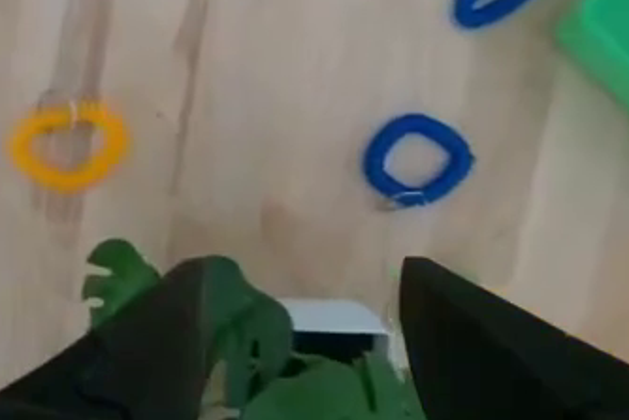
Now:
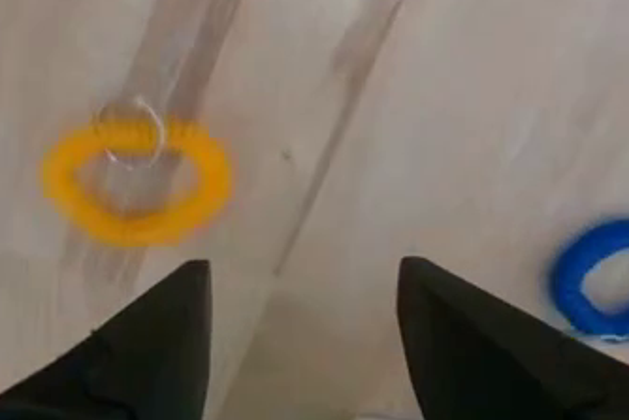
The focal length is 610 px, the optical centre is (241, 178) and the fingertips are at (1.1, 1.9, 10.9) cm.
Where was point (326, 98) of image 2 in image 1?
[176, 72]
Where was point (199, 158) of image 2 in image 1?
[105, 124]
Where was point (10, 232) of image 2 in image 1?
out of view
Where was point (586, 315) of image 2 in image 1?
[397, 190]
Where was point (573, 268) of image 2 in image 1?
[376, 156]
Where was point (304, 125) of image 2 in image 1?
[165, 93]
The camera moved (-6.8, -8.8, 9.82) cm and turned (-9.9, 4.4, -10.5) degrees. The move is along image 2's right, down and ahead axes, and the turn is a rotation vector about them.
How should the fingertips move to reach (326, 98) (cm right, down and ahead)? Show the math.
In image 1: (176, 72)
Lens distortion: small
Without the rotation = (176, 72) rotated by (9.9, -4.4, 10.5) degrees = (156, -58)
Parallax in x = 156 - 326 = -170 px
Pixels from centre = 156 - 241 = -85 px
Depth = (focal length · move right - pixels from centre · move ahead) / parallax = (610 · (-6.8) - (-85) · 9.82) / (-170) = (-4148 - (-834.7)) / (-170) = -3313.3 / (-170) = 19.5 cm
Right of the camera = (x - centre x) · depth / focal length = (326 - 241) · 19.5 / 610 = 2.7 cm
Down from the camera = (y - centre y) · depth / focal length = (98 - 178) · 19.5 / 610 = -2.6 cm
From the fingertips = (right, down, depth) - fingertips = (2.7, -2.6, 19.5) - (1.1, 1.9, 10.9) = (1.6, -4.5, 8.6) cm
Between the fingers? no
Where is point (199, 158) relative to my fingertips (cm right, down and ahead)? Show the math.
In image 1: (105, 124)
Lens distortion: small
Without the rotation = (105, 124) rotated by (9.9, -4.4, 10.5) degrees = (72, -17)
Parallax in y = -17 - 158 = -175 px
Pixels from centre = -17 - 178 = -195 px
Depth = (focal length · move down - pixels from centre · move ahead) / parallax = (610 · (-8.8) - (-195) · 9.82) / (-175) = (-5368 - (-1914.9)) / (-175) = -3453.1 / (-175) = 19.7 cm
Right of the camera = (x - centre x) · depth / focal length = (199 - 241) · 19.7 / 610 = -1.4 cm
Down from the camera = (y - centre y) · depth / focal length = (158 - 178) · 19.7 / 610 = -0.6 cm
From the fingertips = (right, down, depth) - fingertips = (-1.4, -0.6, 19.7) - (1.1, 1.9, 10.9) = (-2.5, -2.5, 8.8) cm
Between the fingers? no
